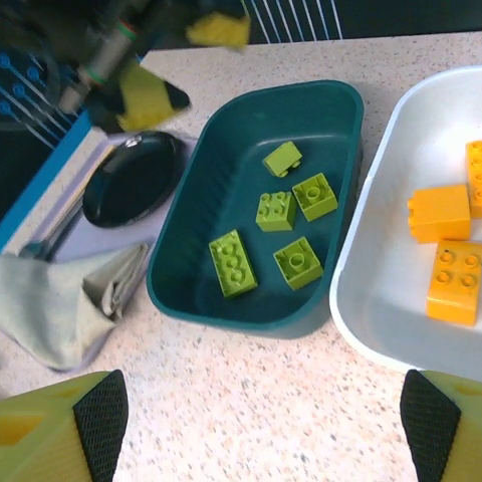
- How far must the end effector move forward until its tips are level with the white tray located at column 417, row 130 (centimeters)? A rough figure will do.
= 27
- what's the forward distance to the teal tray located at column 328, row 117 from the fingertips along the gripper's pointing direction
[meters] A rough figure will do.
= 0.34
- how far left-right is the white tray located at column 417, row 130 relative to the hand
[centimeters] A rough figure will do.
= right by 13
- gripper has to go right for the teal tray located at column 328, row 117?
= Yes.
